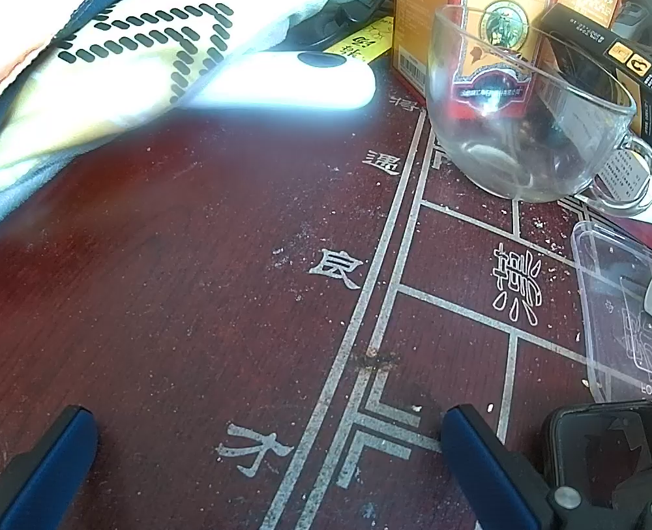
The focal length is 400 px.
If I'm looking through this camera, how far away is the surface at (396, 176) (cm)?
24.5
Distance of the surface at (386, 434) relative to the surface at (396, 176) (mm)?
158
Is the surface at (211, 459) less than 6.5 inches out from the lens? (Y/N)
Y
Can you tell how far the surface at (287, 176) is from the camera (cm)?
23.0
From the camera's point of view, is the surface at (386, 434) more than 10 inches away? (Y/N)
N
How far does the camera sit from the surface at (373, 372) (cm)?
15.9
